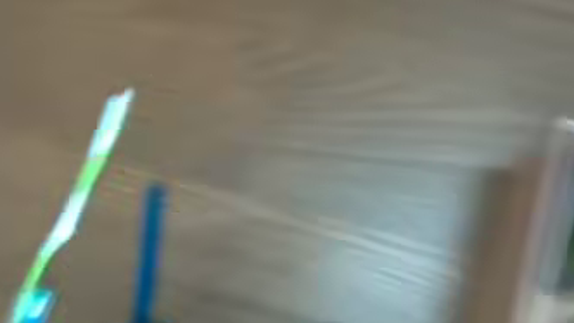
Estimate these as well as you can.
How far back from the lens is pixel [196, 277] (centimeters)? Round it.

The camera is 40 cm from pixel [196, 277].

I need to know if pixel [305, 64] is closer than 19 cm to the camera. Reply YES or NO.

NO

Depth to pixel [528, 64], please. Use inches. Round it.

17 in or so.

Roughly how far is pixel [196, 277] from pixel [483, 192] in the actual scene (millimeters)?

Best guess: 219 mm.

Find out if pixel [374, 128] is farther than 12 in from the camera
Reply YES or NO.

YES

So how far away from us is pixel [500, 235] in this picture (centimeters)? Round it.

It's roughly 40 cm from the lens.

